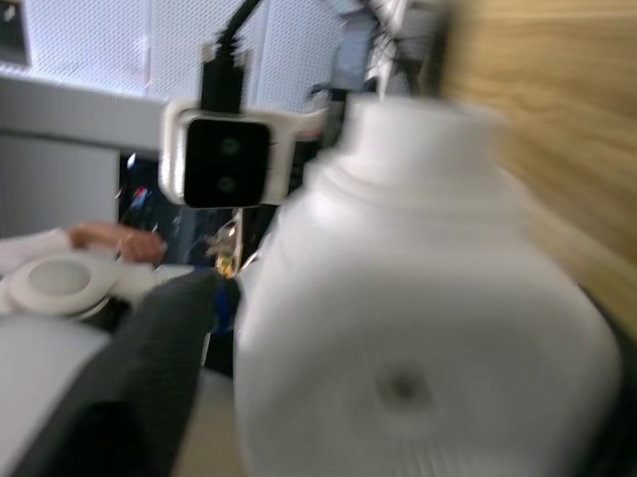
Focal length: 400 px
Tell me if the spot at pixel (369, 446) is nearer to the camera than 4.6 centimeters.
no
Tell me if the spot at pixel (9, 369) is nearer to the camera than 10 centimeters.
no
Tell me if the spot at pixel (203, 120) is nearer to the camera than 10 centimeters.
no
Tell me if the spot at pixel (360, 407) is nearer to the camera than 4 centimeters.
no
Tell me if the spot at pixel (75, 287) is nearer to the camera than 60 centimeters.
yes
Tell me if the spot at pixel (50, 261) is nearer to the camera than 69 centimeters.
yes
